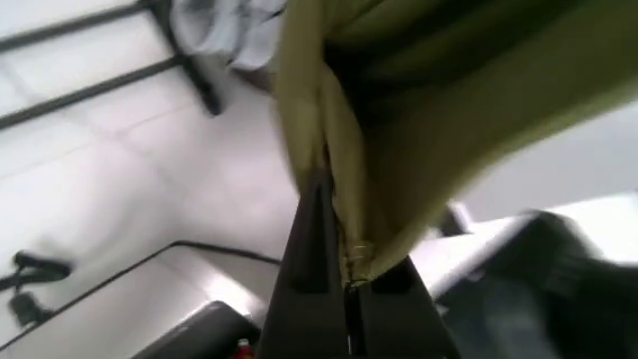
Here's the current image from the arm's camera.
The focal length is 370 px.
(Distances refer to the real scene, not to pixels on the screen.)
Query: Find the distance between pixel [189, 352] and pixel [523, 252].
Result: 390 millimetres or so.
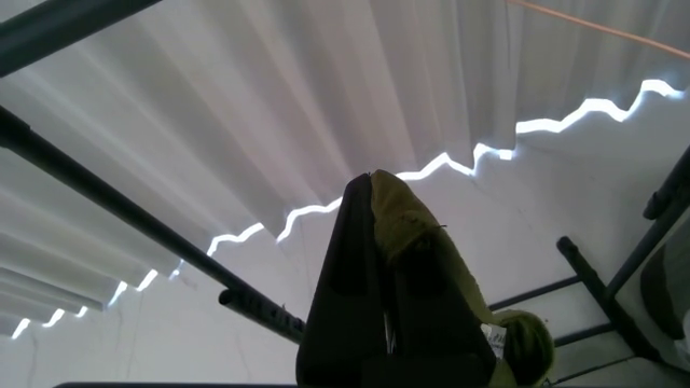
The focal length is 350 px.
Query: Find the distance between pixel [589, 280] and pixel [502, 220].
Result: 310 millimetres or so.
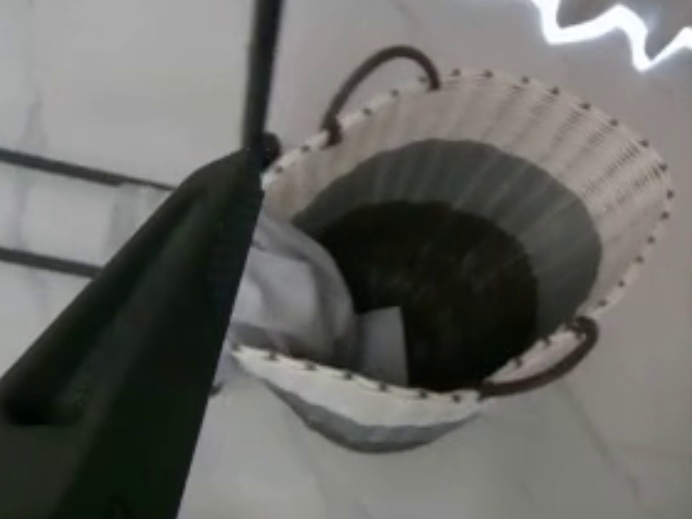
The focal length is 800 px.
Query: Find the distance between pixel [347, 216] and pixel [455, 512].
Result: 444 millimetres or so.
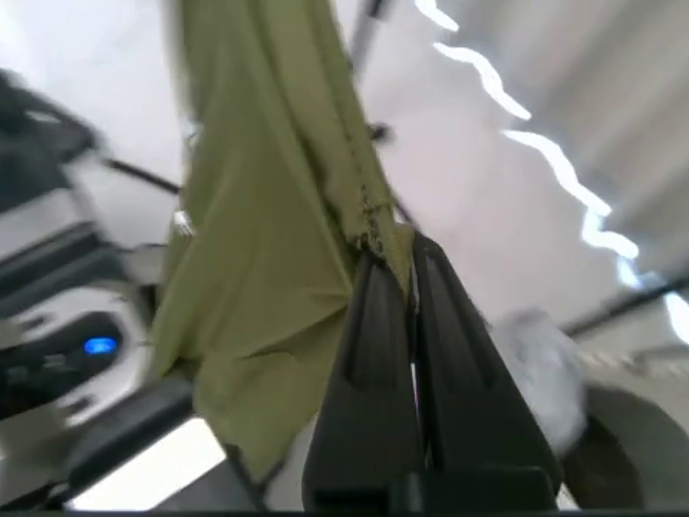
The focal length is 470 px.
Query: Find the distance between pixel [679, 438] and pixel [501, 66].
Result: 1207 millimetres or so.
